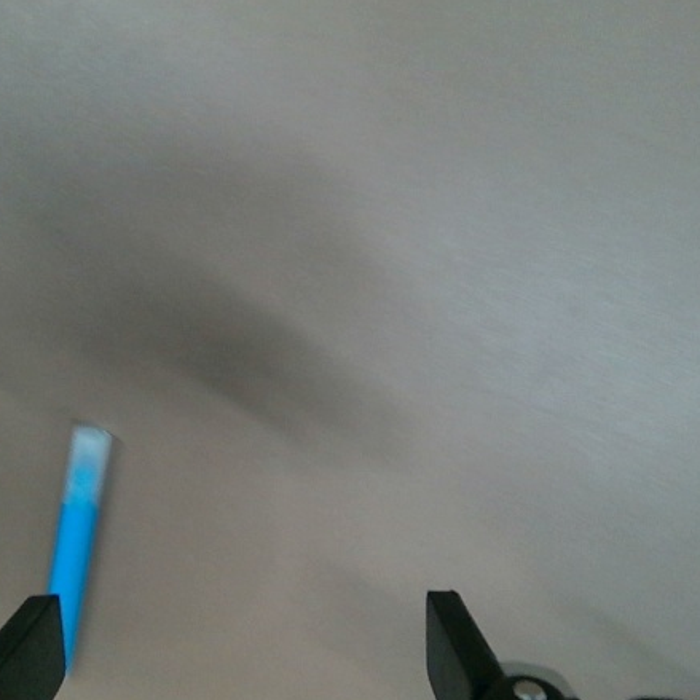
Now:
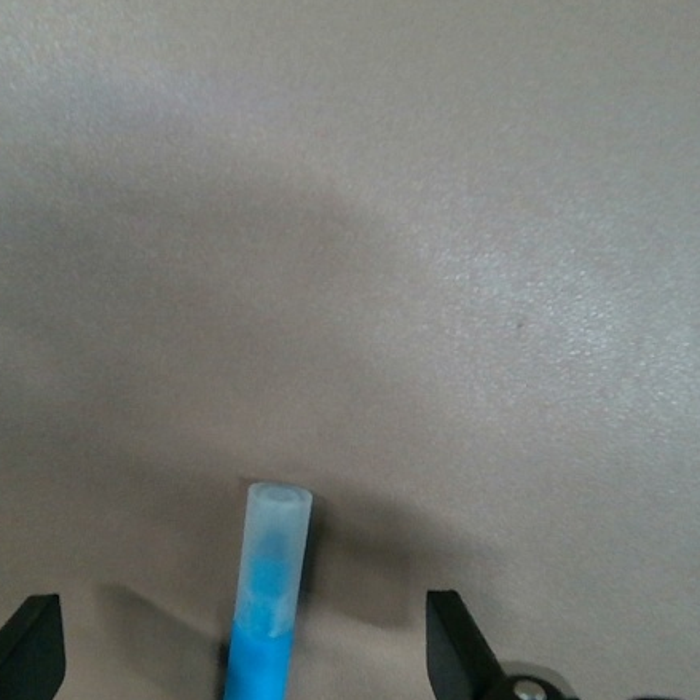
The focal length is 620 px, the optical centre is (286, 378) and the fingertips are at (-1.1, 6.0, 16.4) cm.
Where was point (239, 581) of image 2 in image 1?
[67, 477]
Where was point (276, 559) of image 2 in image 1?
[83, 466]
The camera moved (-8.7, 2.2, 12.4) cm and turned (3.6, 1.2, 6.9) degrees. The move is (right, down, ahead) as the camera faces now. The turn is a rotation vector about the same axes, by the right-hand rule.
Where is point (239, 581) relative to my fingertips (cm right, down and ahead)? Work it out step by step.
Same point in image 1: (67, 477)
Lens distortion: small
With the camera's turn undone = (67, 477) rotated by (-3.6, -1.2, -6.9) degrees = (65, 545)
Disparity in x = 65 - 239 = -174 px
Pixels from centre = 65 - 286 = -221 px
Depth = (focal length * move right - pixels from centre * move ahead) / disparity = (620 * (-8.7) - (-221) * 12.4) / (-174) = (-5394 - (-2740.4)) / (-174) = -2653.6 / (-174) = 15.3 cm
Right of the camera = (x - centre x) * depth / focal length = (239 - 286) * 15.3 / 620 = -1.2 cm
Down from the camera = (y - centre y) * depth / focal length = (581 - 378) * 15.3 / 620 = 5.0 cm
Offset = (right, down, depth) - fingertips = (-1.2, 5.0, 15.3) - (-1.1, 6.0, 16.4) = (-0.1, -1.0, -1.1) cm
Between the fingers? maybe
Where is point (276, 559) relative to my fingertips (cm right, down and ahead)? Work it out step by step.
Same point in image 1: (83, 466)
Lens distortion: small
With the camera's turn undone = (83, 466) rotated by (-3.6, -1.2, -6.9) degrees = (81, 532)
Disparity in x = 81 - 276 = -195 px
Pixels from centre = 81 - 286 = -205 px
Depth = (focal length * move right - pixels from centre * move ahead) / disparity = (620 * (-8.7) - (-205) * 12.4) / (-195) = (-5394 - (-2542)) / (-195) = -2852 / (-195) = 14.6 cm
Right of the camera = (x - centre x) * depth / focal length = (276 - 286) * 14.6 / 620 = -0.2 cm
Down from the camera = (y - centre y) * depth / focal length = (559 - 378) * 14.6 / 620 = 4.3 cm
Offset = (right, down, depth) - fingertips = (-0.2, 4.3, 14.6) - (-1.1, 6.0, 16.4) = (0.9, -1.7, -1.8) cm
Between the fingers? no
